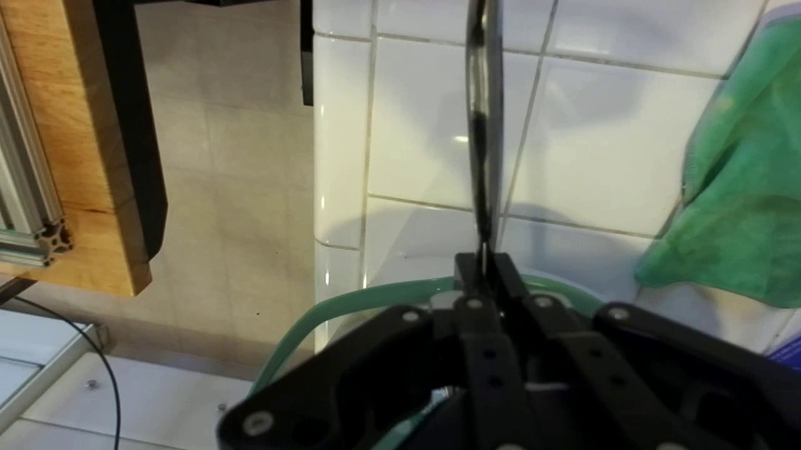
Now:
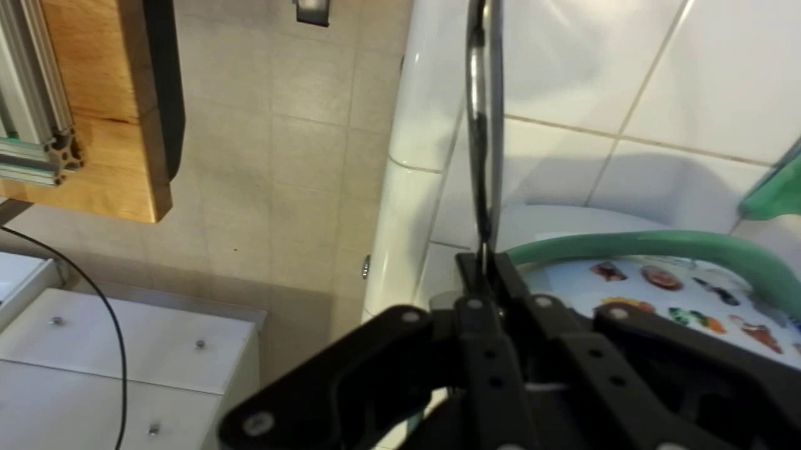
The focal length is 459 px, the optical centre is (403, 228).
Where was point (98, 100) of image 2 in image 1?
[82, 195]
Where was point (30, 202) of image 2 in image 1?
[34, 280]
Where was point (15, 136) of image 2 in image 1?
[12, 227]
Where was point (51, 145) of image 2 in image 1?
[41, 233]
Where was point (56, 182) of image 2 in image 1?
[45, 264]
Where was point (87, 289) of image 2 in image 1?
[124, 352]
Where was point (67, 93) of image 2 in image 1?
[58, 190]
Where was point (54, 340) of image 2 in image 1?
[88, 403]
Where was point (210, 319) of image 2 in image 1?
[233, 383]
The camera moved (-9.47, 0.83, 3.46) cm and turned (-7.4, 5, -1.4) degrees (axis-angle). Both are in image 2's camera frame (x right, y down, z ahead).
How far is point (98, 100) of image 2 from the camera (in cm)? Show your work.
In image 1: (82, 195)
Lens distortion: small
With the camera's turn undone = (82, 195) rotated by (7.4, -5, 1.4) degrees = (13, 121)
Shift in x = 13 - 98 = -85 px
Pixels from centre = 13 - 403 = -390 px
Depth = (focal length * move right - pixels from centre * move ahead) / shift = (459 * (-9.47) - (-390) * 3.46) / (-85) = (-4346.73 - (-1349.4)) / (-85) = -2997.33 / (-85) = 35.3 cm
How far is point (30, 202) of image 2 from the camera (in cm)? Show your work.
In image 1: (34, 280)
Lens distortion: small
With the camera's turn undone = (34, 280) rotated by (7.4, -5, 1.4) degrees = (-35, 212)
Shift in x = -35 - 30 = -65 px
Pixels from centre = -35 - 403 = -438 px
Depth = (focal length * move right - pixels from centre * move ahead) / shift = (459 * (-9.47) - (-438) * 3.46) / (-65) = (-4346.73 - (-1515.48)) / (-65) = -2831.25 / (-65) = 43.6 cm
